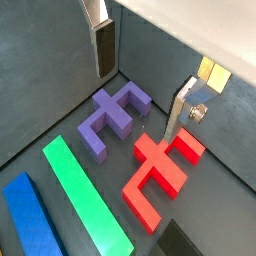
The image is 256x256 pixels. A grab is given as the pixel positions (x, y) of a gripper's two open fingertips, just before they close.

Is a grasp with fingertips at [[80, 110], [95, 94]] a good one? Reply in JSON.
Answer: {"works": false, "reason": "misses"}

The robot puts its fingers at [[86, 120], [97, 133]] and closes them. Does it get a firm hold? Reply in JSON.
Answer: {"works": false, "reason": "off_balance"}

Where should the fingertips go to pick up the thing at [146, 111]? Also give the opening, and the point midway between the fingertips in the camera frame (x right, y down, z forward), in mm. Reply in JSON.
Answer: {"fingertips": [[107, 134], [128, 113]], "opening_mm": 65, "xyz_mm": [-14, -9, 348]}

